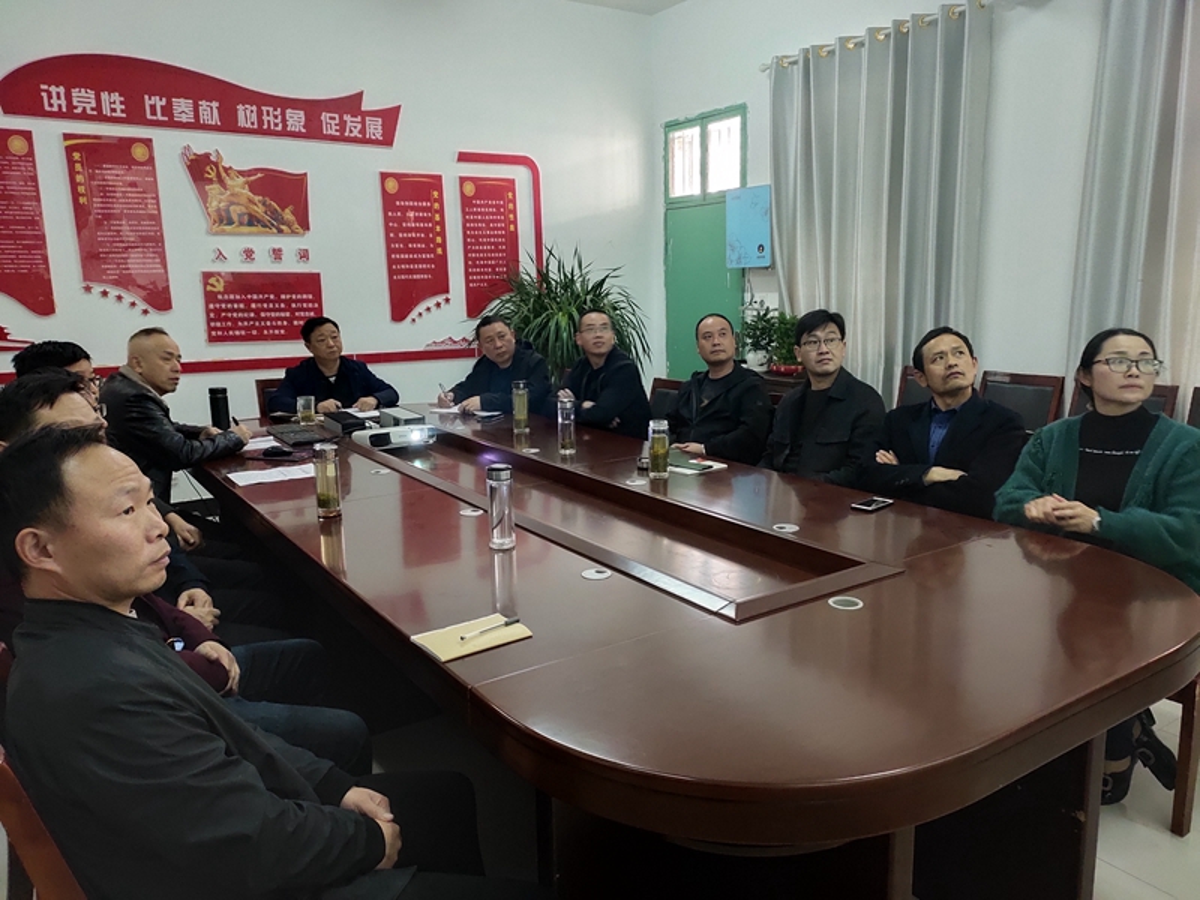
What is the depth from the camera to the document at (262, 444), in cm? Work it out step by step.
Edges: (242, 448), (279, 443)
Real span parallel to the image plane ~ 16.4 cm
Span in pixels = sqrt((279 - 242)**2 + (448 - 443)**2) = 37 px
Focal length ~ 800 px
Depth = focal length * real span / span in pixels = 800 * 16.4 / 37 = 354.6 cm
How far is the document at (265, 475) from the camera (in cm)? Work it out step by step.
Edges: (231, 480), (314, 469)
Real span parallel to the image plane ~ 32.2 cm
Span in pixels = sqrt((314 - 231)**2 + (480 - 469)**2) = 84 px
Depth = focal length * real span / span in pixels = 800 * 32.2 / 84 = 306.7 cm
